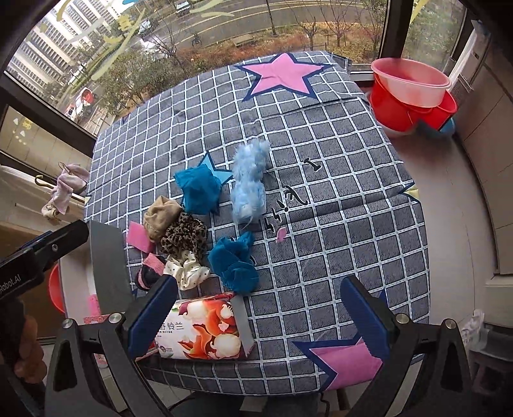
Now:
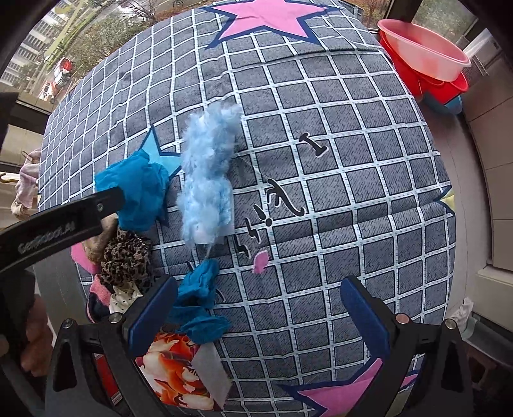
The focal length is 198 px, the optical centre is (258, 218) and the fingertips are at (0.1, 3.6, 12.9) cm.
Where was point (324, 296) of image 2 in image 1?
[324, 259]
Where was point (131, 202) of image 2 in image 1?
[201, 191]
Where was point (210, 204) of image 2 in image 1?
[253, 193]
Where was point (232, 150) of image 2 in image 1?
[265, 166]
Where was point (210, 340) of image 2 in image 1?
[243, 291]
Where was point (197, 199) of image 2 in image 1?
[244, 191]
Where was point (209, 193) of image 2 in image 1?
[252, 189]
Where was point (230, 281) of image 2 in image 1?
[260, 249]
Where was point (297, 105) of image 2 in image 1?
[302, 141]
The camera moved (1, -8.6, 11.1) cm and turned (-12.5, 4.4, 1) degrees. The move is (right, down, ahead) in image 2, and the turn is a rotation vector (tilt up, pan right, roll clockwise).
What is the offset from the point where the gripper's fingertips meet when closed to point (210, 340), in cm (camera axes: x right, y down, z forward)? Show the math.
Same point in image 1: (243, 291)
Lens distortion: too large to triangulate
Depth ≈ 18.1 cm
Right of the camera ≈ -5.2 cm
Down from the camera ≈ 13.2 cm
From the fingertips = (right, down, depth) − fingertips = (-5.2, 13.2, 18.1) − (0.1, 3.6, 12.9) = (-5.3, 9.6, 5.2) cm
Would closing now pinch that exact spot? no
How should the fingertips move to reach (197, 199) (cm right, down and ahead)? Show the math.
Same point in image 1: (244, 191)
Lens distortion: small
Corrected for the turn = (244, 191) rotated by (12.5, -4.4, -1) degrees = (226, 145)
Disparity in y = 145 − 199 = -54 px
Pixels from centre = 145 − 218 = -73 px
Depth = (focal length × move down − pixels from centre × move ahead) ÷ disparity = (198 × (-8.6) − (-73) × 11.1) ÷ (-54) = (-1702.8 − (-810.3)) ÷ (-54) = -892.5 ÷ (-54) = 16.5 cm
Right of the camera ≈ -5.3 cm
Down from the camera ≈ -1.7 cm
From the fingertips = (right, down, depth) − fingertips = (-5.3, -1.7, 16.5) − (0.1, 3.6, 12.9) = (-5.4, -5.3, 3.6) cm
Would closing now pinch that exact spot? no
